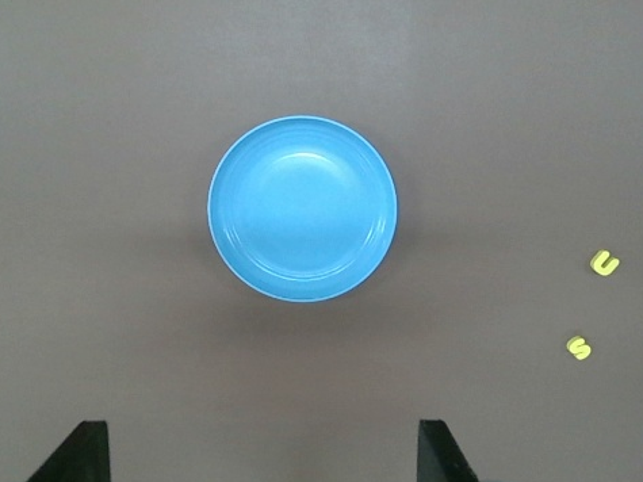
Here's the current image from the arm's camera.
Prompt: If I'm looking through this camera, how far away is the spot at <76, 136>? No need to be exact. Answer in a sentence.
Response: The camera is 55 centimetres from the spot at <76, 136>.

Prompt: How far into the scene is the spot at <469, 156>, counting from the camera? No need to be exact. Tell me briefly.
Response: About 56 centimetres from the camera.

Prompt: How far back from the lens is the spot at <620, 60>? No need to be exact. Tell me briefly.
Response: Somewhere near 54 centimetres.

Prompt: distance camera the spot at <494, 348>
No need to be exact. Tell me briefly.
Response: About 61 centimetres.

